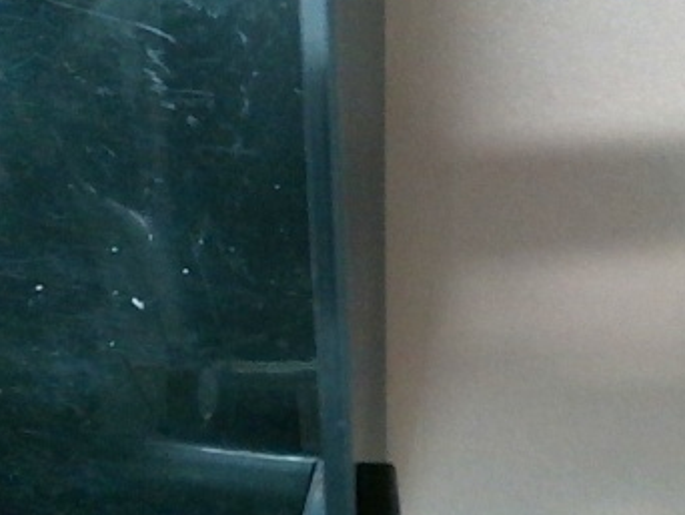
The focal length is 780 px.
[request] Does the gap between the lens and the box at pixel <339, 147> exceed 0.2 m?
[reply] No
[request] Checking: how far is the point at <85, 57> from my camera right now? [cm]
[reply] 21.1 cm
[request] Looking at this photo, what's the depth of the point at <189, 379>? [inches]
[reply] 9.3 in
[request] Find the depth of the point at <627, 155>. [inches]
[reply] 7.9 in
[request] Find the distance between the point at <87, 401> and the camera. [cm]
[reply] 24.3 cm
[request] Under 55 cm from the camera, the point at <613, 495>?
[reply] Yes
